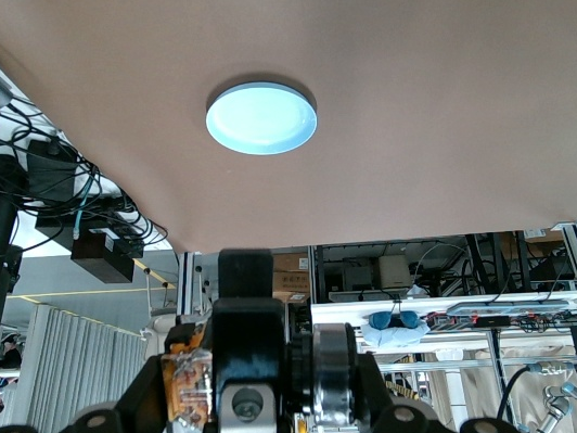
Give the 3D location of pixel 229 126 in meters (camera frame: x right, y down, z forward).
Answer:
(-0.104, -0.158, 0.738)

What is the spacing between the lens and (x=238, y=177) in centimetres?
90.6

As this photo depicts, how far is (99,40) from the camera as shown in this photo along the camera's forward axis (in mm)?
556

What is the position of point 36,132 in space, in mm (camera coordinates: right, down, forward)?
(-461, -153, 762)

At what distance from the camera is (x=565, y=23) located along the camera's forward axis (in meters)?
0.558

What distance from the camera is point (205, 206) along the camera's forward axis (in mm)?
1038

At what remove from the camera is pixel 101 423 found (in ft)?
0.356

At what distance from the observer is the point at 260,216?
3.605 ft

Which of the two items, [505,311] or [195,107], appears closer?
[195,107]

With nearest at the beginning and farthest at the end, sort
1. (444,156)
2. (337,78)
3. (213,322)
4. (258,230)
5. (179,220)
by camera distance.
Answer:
1. (213,322)
2. (337,78)
3. (444,156)
4. (179,220)
5. (258,230)

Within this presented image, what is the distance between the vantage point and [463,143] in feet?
2.672

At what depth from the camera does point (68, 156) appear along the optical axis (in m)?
0.808

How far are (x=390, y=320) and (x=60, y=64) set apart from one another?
83.59 inches

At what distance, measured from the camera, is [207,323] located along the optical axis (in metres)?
0.149

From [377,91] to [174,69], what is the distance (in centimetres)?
31.6

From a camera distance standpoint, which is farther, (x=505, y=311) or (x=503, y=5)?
(x=505, y=311)

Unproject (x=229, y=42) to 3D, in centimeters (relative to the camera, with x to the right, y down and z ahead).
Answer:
(-8.0, -23.6, 56.9)

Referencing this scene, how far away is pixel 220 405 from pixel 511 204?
3.720ft

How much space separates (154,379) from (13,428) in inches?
1.58

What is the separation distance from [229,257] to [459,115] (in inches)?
27.08

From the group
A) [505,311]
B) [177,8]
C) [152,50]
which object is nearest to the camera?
[177,8]

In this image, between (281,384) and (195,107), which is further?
(195,107)

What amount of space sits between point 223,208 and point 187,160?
0.234 m
